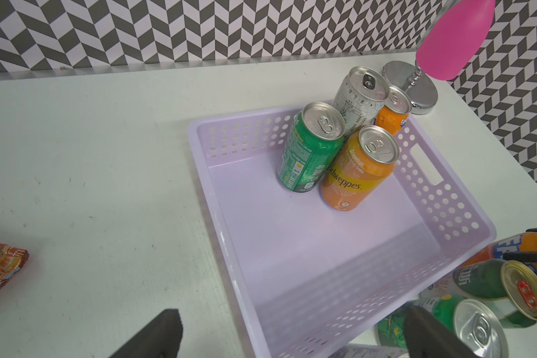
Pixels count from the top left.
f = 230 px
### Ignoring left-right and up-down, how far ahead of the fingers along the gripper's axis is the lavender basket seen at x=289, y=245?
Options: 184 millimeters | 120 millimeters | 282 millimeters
184 millimeters

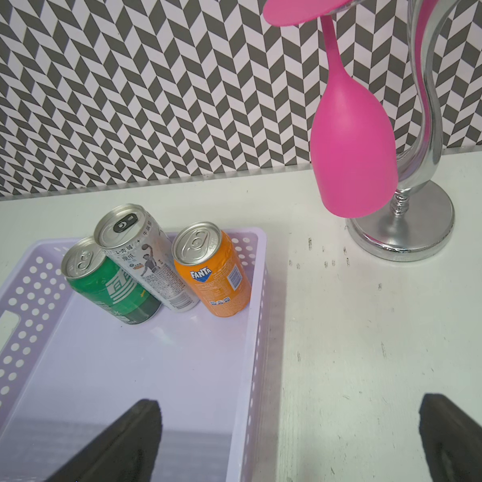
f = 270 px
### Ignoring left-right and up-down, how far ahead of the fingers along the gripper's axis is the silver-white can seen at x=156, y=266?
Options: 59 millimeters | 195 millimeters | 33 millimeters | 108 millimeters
195 millimeters

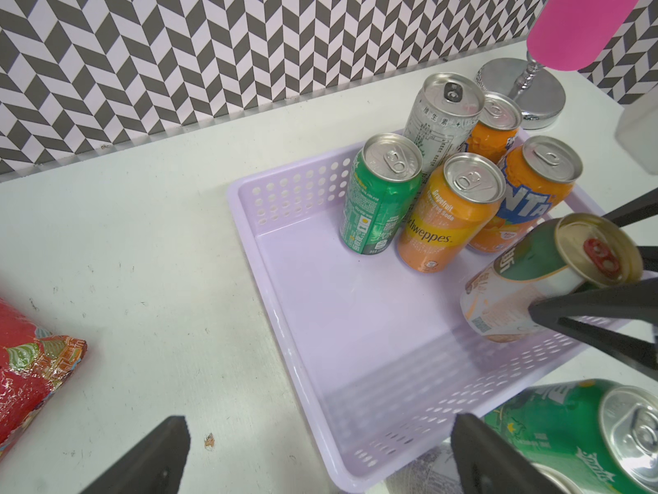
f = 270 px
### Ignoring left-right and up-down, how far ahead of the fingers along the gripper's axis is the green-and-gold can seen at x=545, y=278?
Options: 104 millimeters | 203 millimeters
104 millimeters

